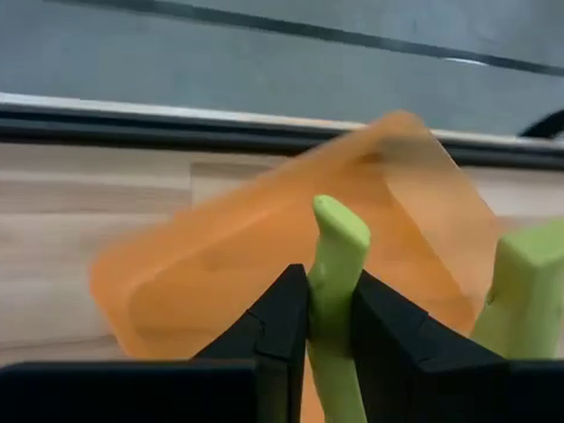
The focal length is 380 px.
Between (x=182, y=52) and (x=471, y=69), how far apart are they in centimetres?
139.4

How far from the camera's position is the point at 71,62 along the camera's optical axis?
3.861 ft

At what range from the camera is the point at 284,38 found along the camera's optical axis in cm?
153.0

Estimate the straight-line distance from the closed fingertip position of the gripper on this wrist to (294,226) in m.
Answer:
0.230

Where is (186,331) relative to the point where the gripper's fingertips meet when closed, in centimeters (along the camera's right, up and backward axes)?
(-8.2, -6.7, -16.6)

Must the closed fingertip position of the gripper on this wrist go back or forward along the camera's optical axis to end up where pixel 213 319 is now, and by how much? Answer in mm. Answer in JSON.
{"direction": "forward", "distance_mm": 176}

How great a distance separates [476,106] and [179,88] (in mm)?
1323

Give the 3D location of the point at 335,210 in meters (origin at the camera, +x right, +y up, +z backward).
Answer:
(0.014, 0.000, -0.101)

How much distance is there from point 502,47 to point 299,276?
2391mm

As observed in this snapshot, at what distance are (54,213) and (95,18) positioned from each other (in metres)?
1.275

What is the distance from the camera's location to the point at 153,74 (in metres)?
1.254

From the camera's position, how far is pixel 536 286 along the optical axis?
3.53 inches

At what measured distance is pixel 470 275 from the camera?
343 millimetres

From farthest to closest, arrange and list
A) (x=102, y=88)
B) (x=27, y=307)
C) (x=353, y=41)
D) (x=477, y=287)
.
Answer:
(x=353, y=41) > (x=102, y=88) > (x=477, y=287) > (x=27, y=307)

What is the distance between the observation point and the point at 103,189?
0.296 meters

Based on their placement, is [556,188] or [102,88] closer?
[556,188]

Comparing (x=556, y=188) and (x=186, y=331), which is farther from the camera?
(x=556, y=188)

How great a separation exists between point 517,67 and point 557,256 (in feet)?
7.895

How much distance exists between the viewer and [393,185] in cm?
37.4

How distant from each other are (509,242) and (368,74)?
1634 millimetres

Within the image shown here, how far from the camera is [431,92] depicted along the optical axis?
1.669m

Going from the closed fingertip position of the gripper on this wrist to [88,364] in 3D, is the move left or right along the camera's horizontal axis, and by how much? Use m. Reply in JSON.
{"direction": "left", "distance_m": 0.031}

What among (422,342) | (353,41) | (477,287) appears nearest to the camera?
(422,342)

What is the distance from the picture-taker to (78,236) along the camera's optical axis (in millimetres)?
277

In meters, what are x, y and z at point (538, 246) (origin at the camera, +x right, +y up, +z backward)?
(0.064, -0.009, -0.092)

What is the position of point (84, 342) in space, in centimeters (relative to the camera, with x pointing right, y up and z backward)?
(-13.1, -8.7, -25.2)

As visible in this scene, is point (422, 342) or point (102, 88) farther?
point (102, 88)
